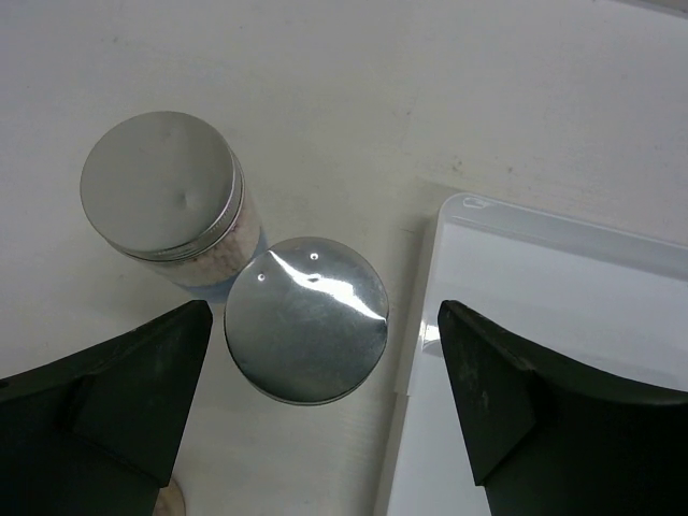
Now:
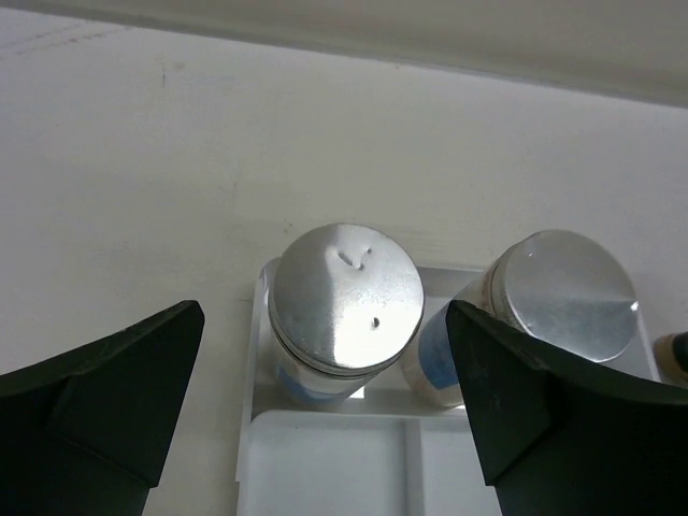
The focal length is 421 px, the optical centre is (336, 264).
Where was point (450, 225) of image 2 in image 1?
[626, 187]
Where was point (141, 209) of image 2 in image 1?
[318, 125]
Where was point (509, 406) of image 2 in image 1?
on the gripper
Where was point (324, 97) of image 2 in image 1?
[508, 27]
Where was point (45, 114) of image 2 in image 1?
[232, 16]
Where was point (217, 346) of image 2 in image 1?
[381, 270]
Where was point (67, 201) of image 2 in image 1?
[250, 108]
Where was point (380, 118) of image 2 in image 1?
[566, 58]
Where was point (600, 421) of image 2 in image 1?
on the gripper
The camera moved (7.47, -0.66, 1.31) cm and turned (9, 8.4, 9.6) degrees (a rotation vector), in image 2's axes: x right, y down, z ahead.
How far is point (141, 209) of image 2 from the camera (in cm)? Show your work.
Match in image 1: (318, 125)
Lens distortion: small
Corrected for the turn = (318, 125) rotated by (-9, -8.4, -9.6) degrees = (240, 203)
Parallax in x = 240 - 141 = 99 px
Pixels from centre = 240 - 336 = -96 px
Depth = (focal length * move right - pixels from centre * move ahead) / parallax = (421 * 7.47 - (-96) * 1.31) / 99 = (3144.87 - (-125.76)) / 99 = 3270.63 / 99 = 33.0 cm
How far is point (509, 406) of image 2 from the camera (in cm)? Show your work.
Match in image 1: it moves with the camera, so can't triangulate
Estimated depth ≈ 9.6 cm
